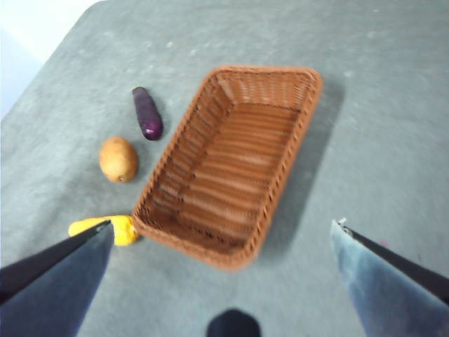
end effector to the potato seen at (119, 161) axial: 357 mm
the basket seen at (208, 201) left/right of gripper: left
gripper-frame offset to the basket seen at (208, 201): left by 31 mm / down by 138 mm / forward by 290 mm
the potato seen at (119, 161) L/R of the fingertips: left
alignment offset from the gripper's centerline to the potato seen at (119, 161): left by 174 mm / down by 100 mm
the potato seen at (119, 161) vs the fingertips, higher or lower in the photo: higher
